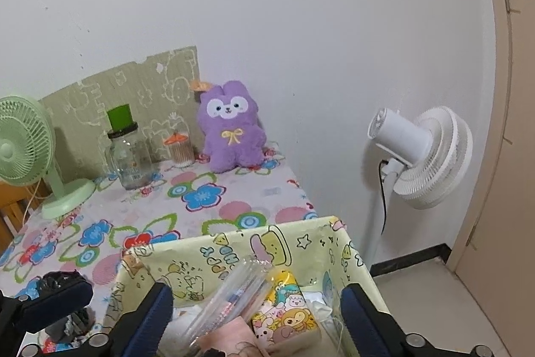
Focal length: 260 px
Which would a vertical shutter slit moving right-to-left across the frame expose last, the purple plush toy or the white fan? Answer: the purple plush toy
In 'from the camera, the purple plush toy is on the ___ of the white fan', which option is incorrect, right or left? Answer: right
